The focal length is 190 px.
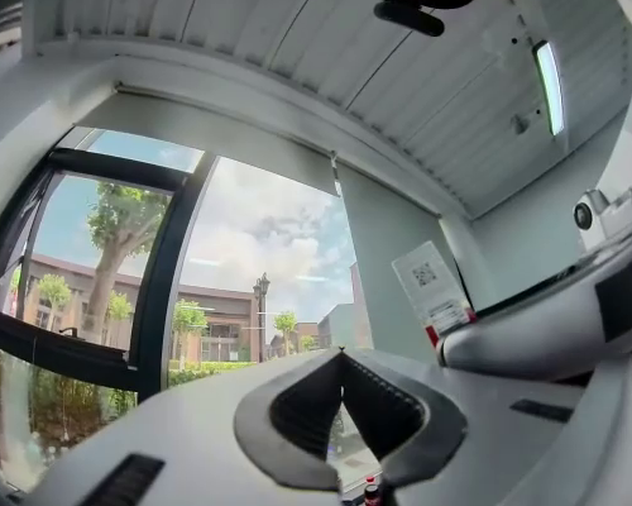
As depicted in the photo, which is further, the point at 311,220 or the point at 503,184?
the point at 503,184

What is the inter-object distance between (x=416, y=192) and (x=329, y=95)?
131.0 centimetres

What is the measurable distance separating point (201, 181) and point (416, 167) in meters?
1.911

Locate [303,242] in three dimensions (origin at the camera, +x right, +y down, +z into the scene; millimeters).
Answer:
(-62, -55, 975)

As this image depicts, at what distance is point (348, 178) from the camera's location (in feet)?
4.698

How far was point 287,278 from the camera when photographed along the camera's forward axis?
85.0cm

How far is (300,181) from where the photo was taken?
1122 mm

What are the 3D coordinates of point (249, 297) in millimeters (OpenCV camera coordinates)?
(-268, 179, 745)

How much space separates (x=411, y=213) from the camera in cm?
179.7

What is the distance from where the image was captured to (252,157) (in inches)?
40.05

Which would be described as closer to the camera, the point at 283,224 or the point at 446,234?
the point at 283,224

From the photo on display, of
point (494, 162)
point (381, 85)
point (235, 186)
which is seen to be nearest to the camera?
point (235, 186)

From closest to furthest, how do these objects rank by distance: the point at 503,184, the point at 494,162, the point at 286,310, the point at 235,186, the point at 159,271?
1. the point at 159,271
2. the point at 286,310
3. the point at 235,186
4. the point at 494,162
5. the point at 503,184

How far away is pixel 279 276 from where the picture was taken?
0.839 metres

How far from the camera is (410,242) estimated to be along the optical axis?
1.470 m

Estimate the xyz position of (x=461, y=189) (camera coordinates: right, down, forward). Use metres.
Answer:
(2.084, -0.937, 2.210)

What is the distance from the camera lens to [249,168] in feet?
3.363

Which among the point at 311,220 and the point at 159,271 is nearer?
the point at 159,271

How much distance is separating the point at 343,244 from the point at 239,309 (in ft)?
2.125

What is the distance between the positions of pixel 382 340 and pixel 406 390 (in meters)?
0.915

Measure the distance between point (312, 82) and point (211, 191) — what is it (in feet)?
3.910

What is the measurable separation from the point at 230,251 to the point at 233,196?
0.297 meters

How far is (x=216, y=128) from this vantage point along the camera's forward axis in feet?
3.241
